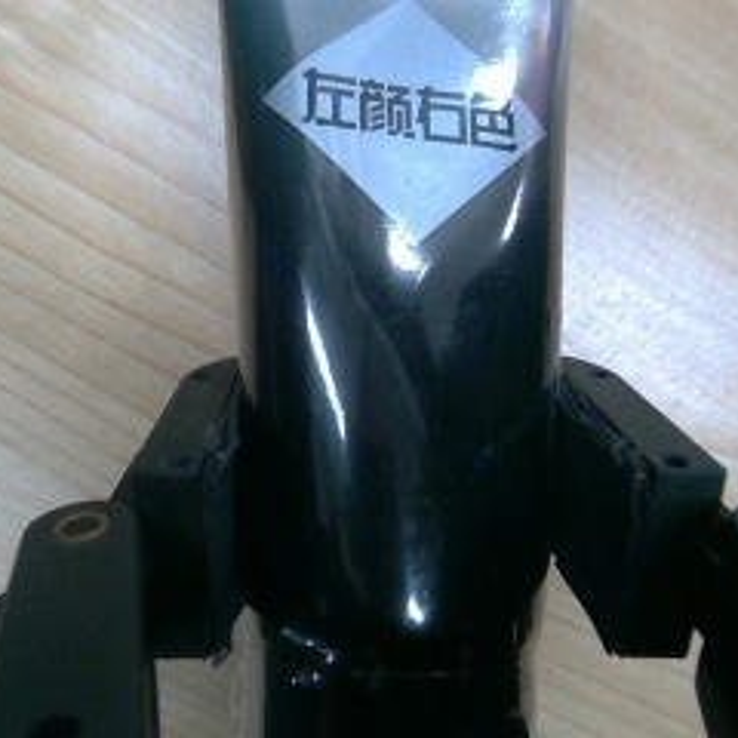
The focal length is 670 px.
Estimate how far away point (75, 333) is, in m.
0.14
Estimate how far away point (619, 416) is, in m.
0.08
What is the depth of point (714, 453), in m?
0.14
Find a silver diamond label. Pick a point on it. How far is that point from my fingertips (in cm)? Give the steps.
Where the fingertips would meet: pixel (390, 407), depth ~ 11.2 cm
Silver diamond label: pixel (407, 109), depth ~ 7.2 cm
Ahead = object depth - fingertip depth = 7.2 - 11.2 = -4.0 cm
Right of the fingertips ~ -0.1 cm
Down from the fingertips ~ -3.5 cm
Straight-line distance = sqrt(ahead**2 + right**2 + down**2) = sqrt((-4.0)**2 + (-0.1)**2 + (-3.5)**2) = 5.3 cm
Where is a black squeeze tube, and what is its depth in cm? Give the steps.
Position in the image: (398, 287)
Opposite edges: (244, 369), (555, 369)
Size in the image = 555 - 244 = 311 px
Actual size ~ 3.7 cm
Distance from the camera = focal length * actual size / size in the image = 670 * 3.7 / 311 = 8.0 cm
